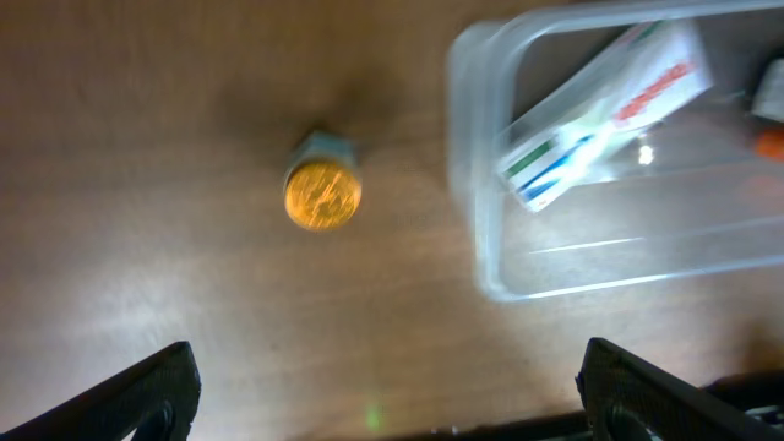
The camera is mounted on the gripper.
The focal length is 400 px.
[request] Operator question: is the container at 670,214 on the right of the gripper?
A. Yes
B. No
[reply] A.
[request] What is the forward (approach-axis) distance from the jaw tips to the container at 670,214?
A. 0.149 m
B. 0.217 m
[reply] B.
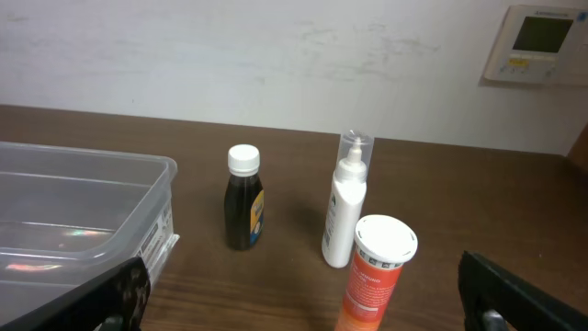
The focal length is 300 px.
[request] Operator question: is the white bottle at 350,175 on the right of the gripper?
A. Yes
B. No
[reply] A.
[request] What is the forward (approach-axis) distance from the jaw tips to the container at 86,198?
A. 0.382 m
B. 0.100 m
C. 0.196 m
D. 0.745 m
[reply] C.
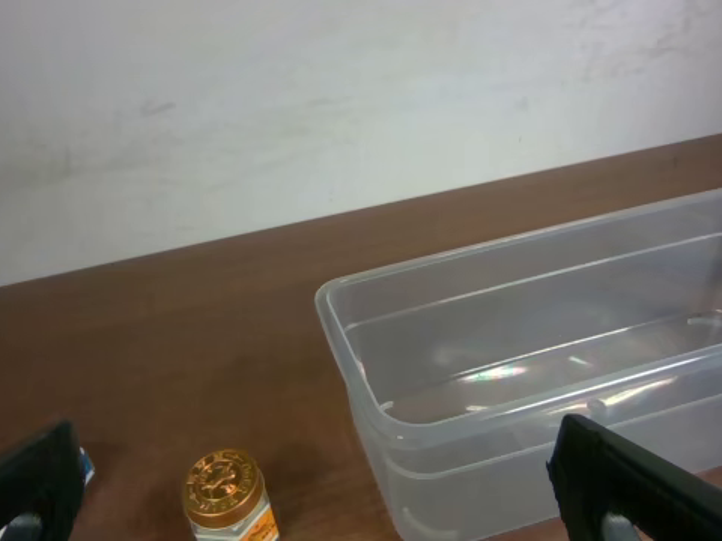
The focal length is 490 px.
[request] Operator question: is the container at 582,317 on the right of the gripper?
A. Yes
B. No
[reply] A.
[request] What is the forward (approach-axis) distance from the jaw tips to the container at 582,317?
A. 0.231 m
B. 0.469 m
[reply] A.
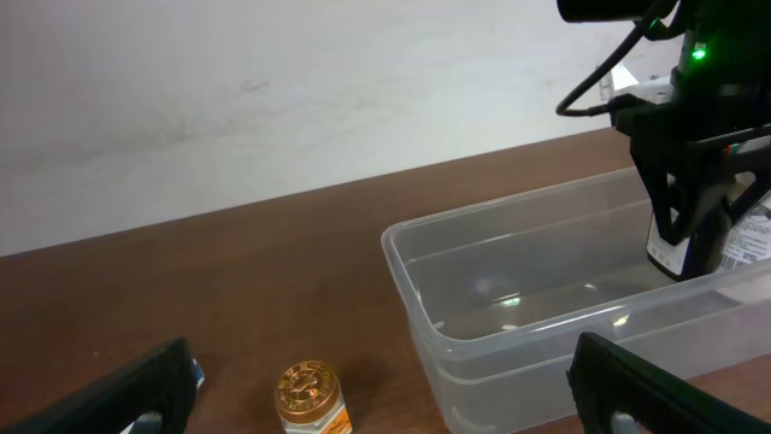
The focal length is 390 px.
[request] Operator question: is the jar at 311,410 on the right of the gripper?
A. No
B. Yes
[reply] A.
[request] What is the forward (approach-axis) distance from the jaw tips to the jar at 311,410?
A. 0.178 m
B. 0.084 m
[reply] B.
